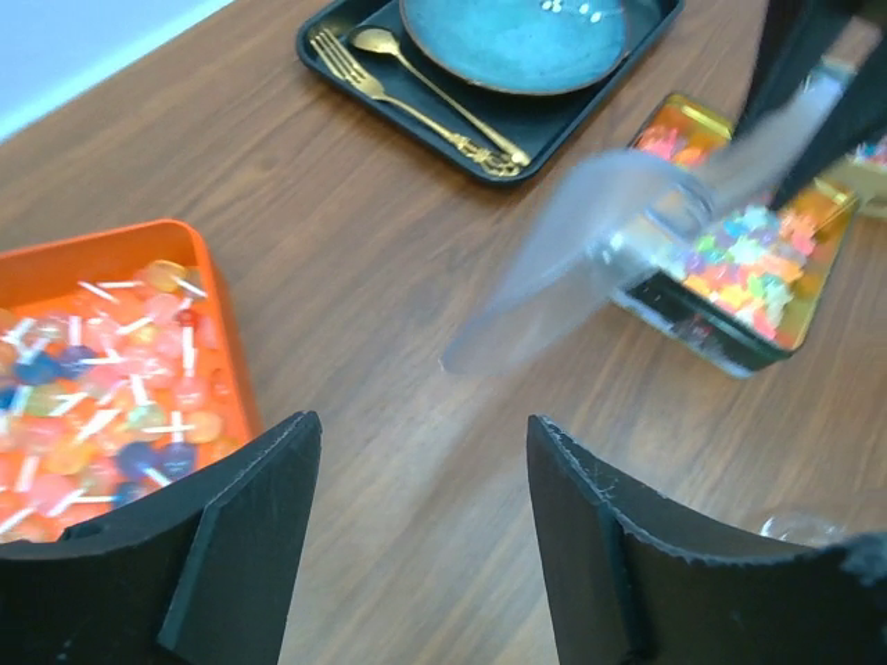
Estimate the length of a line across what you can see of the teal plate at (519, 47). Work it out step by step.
Physical size ≈ 18.8 cm
Edges: (419, 47), (625, 47)
Size in the image = 625 − 419 = 206 px
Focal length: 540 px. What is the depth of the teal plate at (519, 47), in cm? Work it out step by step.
Depth = focal length × physical size ÷ size in the image = 540 × 18.8 ÷ 206 = 49.3 cm
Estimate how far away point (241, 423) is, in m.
0.29
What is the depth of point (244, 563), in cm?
9.3
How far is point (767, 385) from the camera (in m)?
0.40
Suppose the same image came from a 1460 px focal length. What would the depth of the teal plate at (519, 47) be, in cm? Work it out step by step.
Depth = focal length × physical size ÷ size in the image = 1460 × 18.8 ÷ 206 = 133.2 cm
